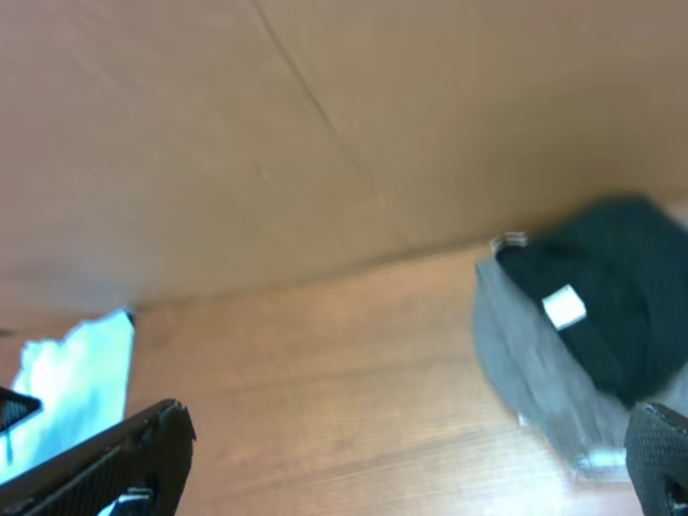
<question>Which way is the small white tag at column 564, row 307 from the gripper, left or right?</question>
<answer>right</answer>
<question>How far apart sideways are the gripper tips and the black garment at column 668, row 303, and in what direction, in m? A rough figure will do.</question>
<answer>right: 0.24</answer>
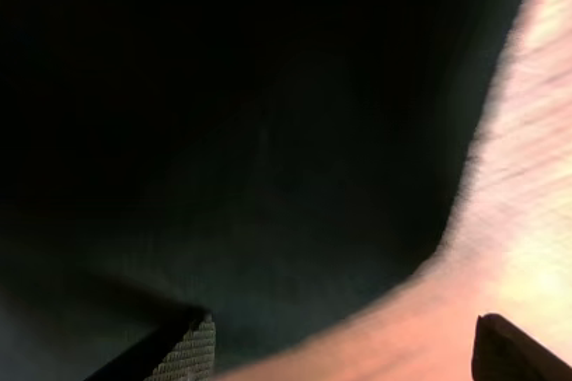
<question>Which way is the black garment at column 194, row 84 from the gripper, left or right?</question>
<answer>left</answer>
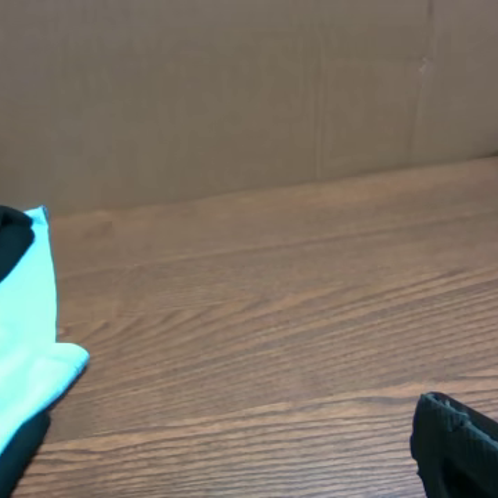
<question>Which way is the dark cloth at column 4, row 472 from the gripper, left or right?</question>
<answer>left</answer>
